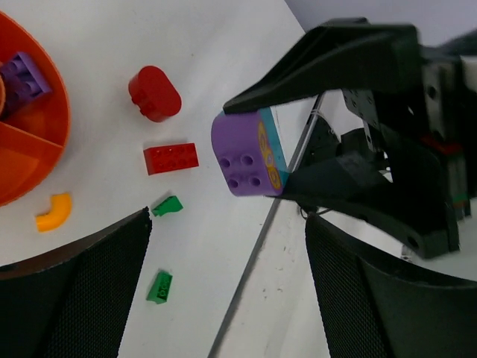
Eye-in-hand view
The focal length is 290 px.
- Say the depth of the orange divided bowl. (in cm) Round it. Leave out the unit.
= 26
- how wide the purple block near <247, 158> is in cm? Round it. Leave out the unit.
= 4
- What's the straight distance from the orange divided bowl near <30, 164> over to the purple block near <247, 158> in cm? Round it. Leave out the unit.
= 21
